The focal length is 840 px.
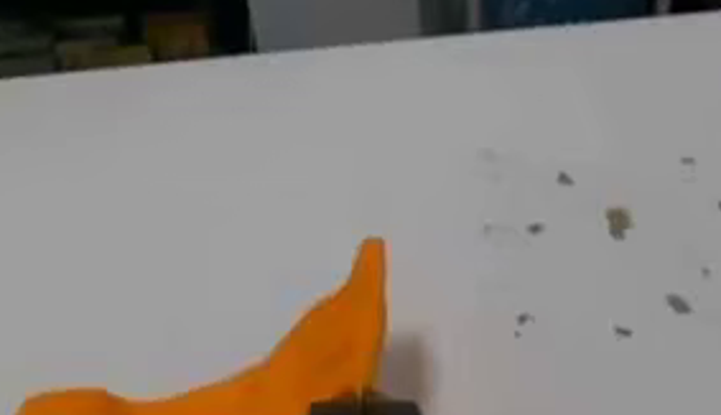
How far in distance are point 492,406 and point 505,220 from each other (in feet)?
0.280

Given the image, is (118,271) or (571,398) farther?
(118,271)

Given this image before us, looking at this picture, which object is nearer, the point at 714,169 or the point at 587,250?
the point at 587,250

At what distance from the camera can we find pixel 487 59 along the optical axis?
405mm

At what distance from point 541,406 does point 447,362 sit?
1.26 inches

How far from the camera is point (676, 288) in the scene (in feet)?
0.907

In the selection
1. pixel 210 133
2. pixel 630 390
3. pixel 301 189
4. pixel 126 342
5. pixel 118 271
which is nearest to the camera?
pixel 630 390

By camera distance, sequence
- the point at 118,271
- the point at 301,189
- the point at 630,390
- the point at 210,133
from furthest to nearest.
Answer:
the point at 210,133 → the point at 301,189 → the point at 118,271 → the point at 630,390

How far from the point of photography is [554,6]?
1.517 metres

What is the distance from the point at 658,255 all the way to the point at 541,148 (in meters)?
0.074

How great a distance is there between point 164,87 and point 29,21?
149.8 cm

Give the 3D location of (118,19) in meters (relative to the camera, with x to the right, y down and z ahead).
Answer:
(-0.518, -0.402, 1.756)

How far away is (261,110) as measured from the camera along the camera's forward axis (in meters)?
0.392

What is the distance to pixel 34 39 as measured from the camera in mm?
1729

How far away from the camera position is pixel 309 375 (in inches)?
10.00

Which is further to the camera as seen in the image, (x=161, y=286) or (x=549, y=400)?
(x=161, y=286)

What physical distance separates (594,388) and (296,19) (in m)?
1.287

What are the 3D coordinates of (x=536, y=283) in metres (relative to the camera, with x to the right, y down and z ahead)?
(0.059, 0.026, 0.284)

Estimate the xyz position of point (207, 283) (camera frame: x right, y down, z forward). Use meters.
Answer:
(-0.056, 0.028, 0.301)

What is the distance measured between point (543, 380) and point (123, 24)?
5.475 feet

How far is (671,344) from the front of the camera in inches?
10.18

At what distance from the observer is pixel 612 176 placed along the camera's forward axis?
12.82 inches

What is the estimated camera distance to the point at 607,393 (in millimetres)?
246
